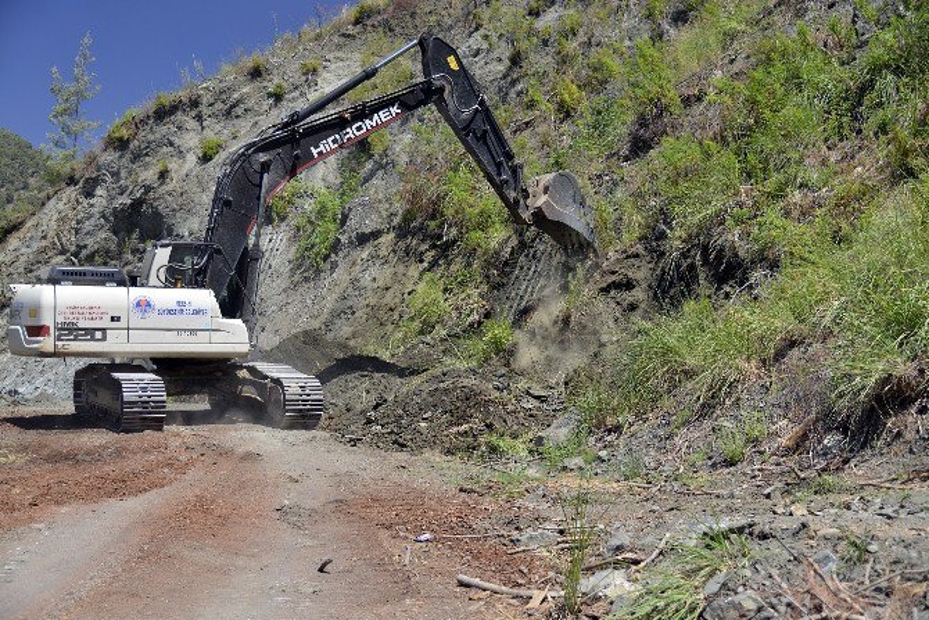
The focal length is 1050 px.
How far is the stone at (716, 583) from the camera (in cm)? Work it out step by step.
Opposite edges: (725, 570), (706, 596)
True span ~ 15.3 cm
Apparent span = sqrt((725 - 706)**2 + (596 - 570)**2) = 32 px
Depth = focal length * true span / apparent span = 1050 * 15.3 / 32 = 502.0 cm
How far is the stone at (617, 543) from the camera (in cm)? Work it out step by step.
Opposite edges: (605, 543), (630, 543)
True span ~ 14.6 cm
Apparent span = 630 - 605 = 25 px
Depth = focal length * true span / apparent span = 1050 * 14.6 / 25 = 613.2 cm
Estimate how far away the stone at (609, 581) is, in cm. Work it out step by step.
Opposite edges: (580, 590), (628, 579)
True span ~ 26.5 cm
Apparent span = sqrt((628 - 580)**2 + (590 - 579)**2) = 49 px
Depth = focal length * true span / apparent span = 1050 * 26.5 / 49 = 567.9 cm
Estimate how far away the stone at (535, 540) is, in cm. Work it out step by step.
Opposite edges: (511, 541), (560, 536)
True span ~ 32.7 cm
Apparent span = sqrt((560 - 511)**2 + (541 - 536)**2) = 49 px
Depth = focal length * true span / apparent span = 1050 * 32.7 / 49 = 700.7 cm
